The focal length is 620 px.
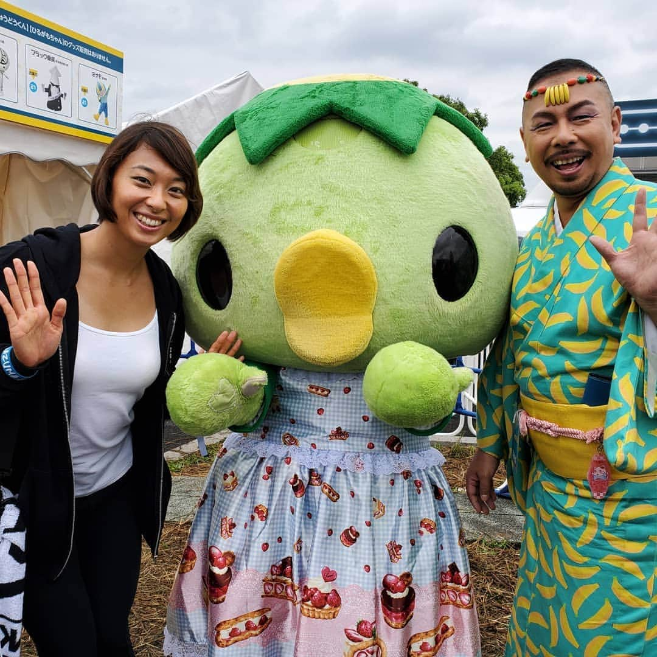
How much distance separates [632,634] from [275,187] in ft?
5.12

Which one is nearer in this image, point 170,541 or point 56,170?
point 170,541

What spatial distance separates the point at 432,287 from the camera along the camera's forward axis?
1.83 m

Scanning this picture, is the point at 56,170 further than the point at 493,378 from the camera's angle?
Yes

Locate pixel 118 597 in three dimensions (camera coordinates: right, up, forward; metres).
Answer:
(-0.64, -0.83, 1.91)

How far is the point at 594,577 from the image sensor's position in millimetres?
1635

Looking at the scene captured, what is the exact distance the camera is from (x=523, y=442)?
6.22 feet

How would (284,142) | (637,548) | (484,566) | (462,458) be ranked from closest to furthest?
(637,548), (284,142), (484,566), (462,458)

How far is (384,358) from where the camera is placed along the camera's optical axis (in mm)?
1628

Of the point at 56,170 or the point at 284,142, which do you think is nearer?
the point at 284,142

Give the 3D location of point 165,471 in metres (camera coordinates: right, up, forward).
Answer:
(-0.55, -0.48, 2.10)

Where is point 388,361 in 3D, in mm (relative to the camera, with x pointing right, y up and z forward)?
(155, -84, 1609)

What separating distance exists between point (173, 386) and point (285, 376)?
42 centimetres

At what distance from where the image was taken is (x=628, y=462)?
154cm

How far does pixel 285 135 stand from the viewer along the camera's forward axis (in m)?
1.86

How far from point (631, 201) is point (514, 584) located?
2.35m

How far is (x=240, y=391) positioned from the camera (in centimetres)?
181

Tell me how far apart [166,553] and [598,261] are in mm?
2976

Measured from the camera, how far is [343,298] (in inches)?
68.2

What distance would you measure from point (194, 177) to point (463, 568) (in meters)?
1.49

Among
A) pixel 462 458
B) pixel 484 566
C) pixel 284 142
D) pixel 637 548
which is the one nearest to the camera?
pixel 637 548

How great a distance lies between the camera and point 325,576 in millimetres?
1878

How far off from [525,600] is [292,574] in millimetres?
717
